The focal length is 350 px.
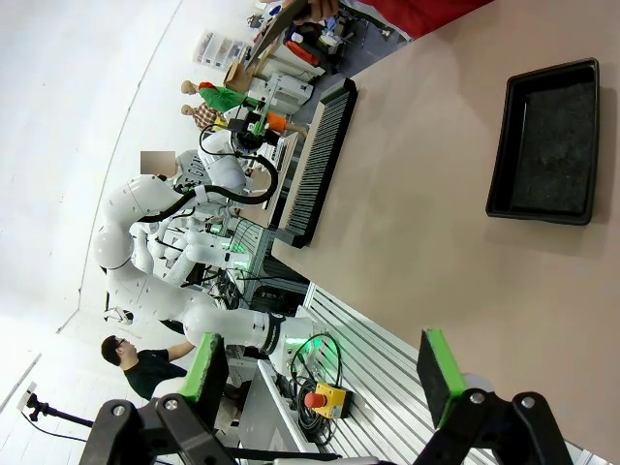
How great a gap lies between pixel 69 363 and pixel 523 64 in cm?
451.8

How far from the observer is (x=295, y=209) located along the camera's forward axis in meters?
1.016

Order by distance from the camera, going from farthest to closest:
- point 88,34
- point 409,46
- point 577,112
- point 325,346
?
point 88,34 > point 325,346 > point 409,46 > point 577,112

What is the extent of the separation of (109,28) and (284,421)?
18.677 feet

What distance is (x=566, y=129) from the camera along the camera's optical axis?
0.296 metres

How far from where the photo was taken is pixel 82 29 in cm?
381.0

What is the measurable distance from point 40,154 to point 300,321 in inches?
205.28

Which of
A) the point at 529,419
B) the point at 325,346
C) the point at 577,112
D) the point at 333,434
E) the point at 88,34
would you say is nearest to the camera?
the point at 529,419

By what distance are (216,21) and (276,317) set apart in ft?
17.437

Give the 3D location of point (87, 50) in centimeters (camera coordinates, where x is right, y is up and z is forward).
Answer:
(-338.4, 285.7, 394.4)

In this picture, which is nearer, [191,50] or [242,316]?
[242,316]

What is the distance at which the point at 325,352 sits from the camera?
966mm

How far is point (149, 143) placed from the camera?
4.706 m

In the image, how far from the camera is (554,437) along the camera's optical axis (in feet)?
0.212

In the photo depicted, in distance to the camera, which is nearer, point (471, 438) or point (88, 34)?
point (471, 438)

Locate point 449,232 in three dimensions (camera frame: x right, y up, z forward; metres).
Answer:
(0.191, 0.009, 0.454)

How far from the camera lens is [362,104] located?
84.5 cm

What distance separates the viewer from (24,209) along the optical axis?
13.231 ft

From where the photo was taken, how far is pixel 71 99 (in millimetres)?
4034

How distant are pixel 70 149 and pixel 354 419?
17.570 ft

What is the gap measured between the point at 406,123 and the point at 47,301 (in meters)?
5.928

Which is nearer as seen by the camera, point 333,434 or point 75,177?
point 333,434

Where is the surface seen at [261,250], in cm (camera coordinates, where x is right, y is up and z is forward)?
(-30.8, -6.6, 211.9)
